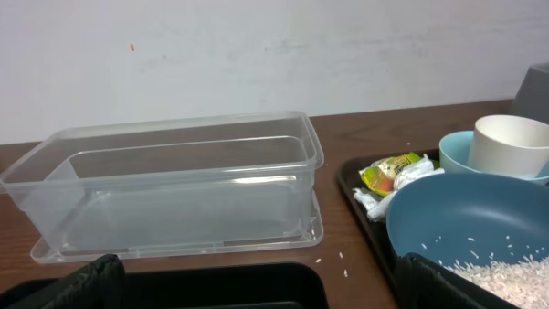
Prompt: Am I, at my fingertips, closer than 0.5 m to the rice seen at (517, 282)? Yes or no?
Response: Yes.

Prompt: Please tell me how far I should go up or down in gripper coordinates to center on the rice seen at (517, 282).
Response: Down 0.129 m.

